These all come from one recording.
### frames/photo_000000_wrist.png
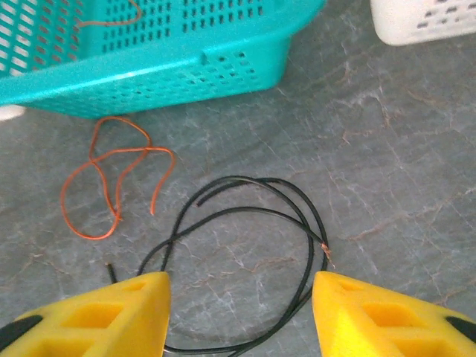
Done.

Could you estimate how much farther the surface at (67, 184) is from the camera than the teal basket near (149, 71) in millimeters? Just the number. 130
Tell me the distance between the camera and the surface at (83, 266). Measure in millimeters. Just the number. 245
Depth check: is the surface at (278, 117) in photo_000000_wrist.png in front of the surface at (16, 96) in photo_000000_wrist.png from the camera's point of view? no
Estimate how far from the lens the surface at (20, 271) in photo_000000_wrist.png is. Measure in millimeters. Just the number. 262
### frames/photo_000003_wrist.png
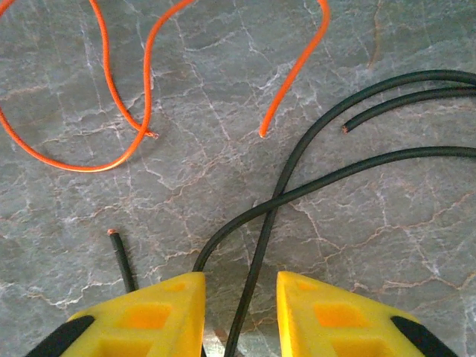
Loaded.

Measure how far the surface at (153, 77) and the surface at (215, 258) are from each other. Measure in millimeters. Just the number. 69
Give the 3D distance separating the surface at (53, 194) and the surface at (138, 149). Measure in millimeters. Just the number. 38
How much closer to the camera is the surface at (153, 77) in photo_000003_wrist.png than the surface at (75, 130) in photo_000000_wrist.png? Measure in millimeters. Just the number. 177
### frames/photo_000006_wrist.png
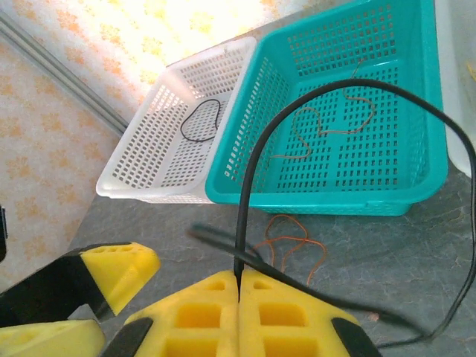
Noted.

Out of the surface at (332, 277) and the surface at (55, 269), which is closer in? surface at (55, 269)
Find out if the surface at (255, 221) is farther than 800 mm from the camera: no
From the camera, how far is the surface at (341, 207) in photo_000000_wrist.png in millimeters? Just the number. 201
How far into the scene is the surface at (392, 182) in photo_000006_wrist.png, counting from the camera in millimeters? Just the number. 364
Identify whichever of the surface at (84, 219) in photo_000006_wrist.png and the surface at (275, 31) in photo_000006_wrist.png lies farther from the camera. surface at (84, 219) in photo_000006_wrist.png
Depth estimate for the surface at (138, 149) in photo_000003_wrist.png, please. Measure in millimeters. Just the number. 106
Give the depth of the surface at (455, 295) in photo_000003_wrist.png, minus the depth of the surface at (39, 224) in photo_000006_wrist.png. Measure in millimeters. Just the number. -592
